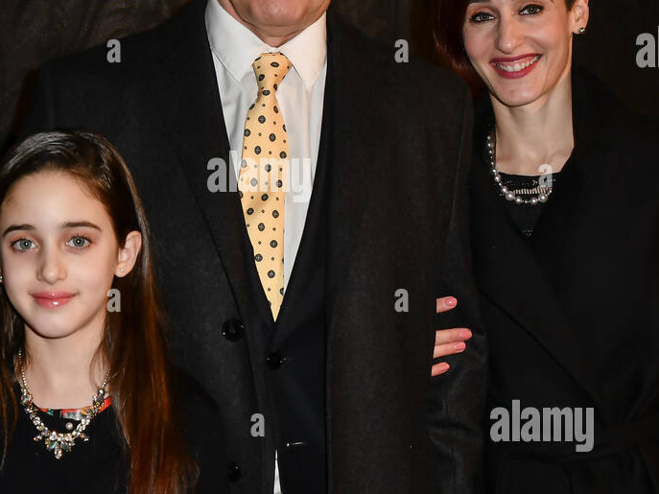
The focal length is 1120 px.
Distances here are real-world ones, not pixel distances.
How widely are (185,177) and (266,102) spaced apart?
0.21m

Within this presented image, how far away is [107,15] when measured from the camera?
302 cm

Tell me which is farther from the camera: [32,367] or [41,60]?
[41,60]

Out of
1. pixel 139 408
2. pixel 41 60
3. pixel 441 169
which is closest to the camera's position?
pixel 139 408

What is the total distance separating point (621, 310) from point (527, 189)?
32 cm

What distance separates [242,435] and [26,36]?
1.44 meters

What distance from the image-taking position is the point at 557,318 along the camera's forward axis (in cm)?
230

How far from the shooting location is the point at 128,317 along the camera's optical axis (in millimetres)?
1961

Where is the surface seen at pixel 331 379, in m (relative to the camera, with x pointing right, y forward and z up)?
(0.00, 2.01, -0.24)

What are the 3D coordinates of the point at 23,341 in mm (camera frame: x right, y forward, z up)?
(-538, 1949, -167)

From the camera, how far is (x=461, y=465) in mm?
2230

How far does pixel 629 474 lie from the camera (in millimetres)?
2339

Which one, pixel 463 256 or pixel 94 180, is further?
pixel 463 256

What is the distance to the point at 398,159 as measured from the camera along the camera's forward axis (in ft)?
7.05

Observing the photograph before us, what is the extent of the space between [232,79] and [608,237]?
2.82 feet

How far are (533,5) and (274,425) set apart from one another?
1072 millimetres

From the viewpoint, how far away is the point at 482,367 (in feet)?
7.50

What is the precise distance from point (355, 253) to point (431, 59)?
1.58 m

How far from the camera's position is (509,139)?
250 centimetres

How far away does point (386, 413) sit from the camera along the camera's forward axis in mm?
2061

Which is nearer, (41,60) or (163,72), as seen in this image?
(163,72)

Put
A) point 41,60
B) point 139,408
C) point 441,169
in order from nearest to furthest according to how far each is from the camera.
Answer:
1. point 139,408
2. point 441,169
3. point 41,60

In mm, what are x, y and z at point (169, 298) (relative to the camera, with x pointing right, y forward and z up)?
(-293, 2045, -95)
